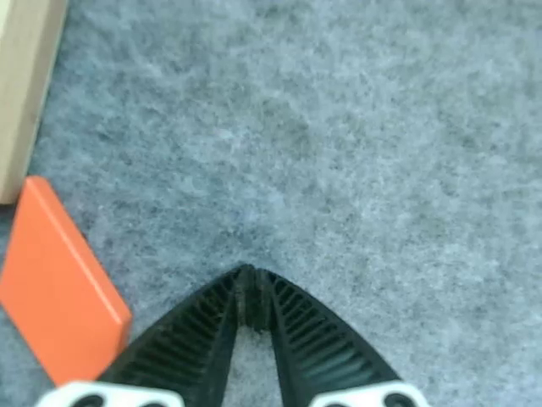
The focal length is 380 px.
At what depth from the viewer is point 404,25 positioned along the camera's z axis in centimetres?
13.5

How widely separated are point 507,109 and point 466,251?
0.178 ft

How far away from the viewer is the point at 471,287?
0.14 m

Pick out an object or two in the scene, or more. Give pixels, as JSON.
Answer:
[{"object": "orange parallelogram", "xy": [58, 281]}]

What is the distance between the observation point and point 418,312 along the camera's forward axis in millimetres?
144

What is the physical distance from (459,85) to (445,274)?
0.07 metres

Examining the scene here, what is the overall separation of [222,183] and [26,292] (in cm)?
7.0

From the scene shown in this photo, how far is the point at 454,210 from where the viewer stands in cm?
14.2

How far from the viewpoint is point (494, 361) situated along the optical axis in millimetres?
147

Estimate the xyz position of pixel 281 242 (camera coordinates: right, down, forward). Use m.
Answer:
(0.000, 0.014, 0.140)

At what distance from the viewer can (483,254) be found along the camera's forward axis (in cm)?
14.4

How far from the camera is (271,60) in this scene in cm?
13.5

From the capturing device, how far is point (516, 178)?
144 mm

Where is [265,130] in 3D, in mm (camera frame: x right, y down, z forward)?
(-6, -26, 137)

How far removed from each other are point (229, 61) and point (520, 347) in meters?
0.15
